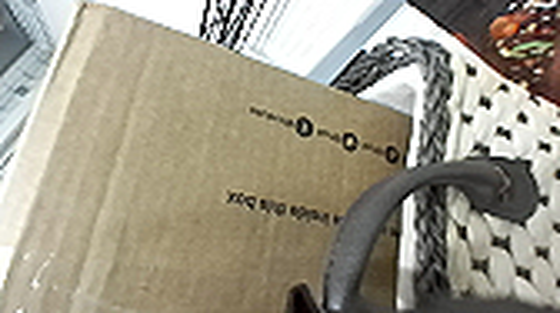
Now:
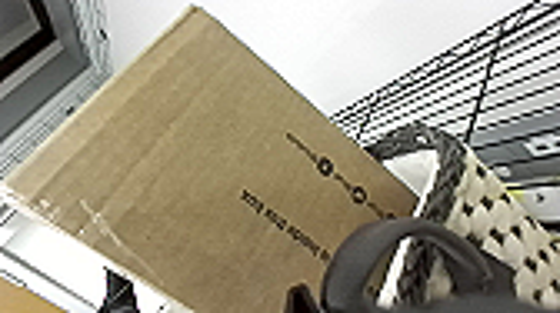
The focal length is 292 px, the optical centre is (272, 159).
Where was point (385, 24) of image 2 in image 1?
out of view
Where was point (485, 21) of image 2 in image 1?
out of view
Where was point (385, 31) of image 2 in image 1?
out of view
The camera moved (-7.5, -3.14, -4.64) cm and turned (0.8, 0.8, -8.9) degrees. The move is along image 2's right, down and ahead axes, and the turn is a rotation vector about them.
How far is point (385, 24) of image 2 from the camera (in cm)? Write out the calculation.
Match in image 1: out of view, so can't triangulate
Estimated depth ≈ 57.8 cm
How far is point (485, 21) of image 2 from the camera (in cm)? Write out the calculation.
Match in image 1: out of view, so can't triangulate
Estimated depth ≈ 47.3 cm
